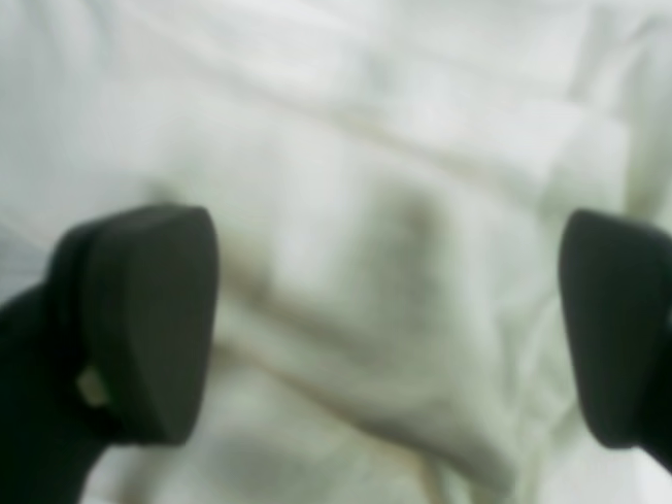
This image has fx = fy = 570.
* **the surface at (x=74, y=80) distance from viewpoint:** 18 cm
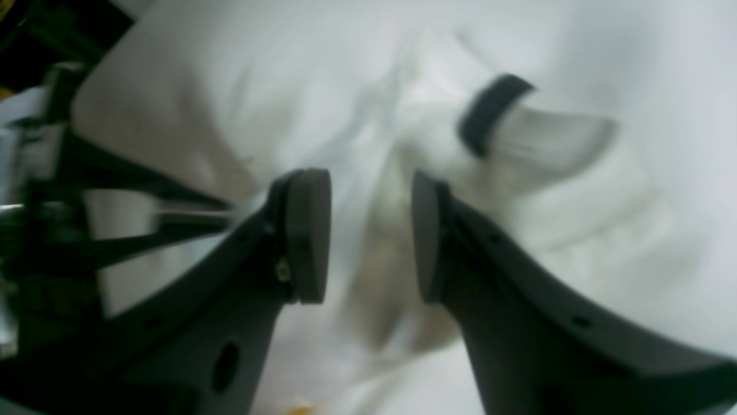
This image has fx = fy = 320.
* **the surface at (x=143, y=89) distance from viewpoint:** 41 cm
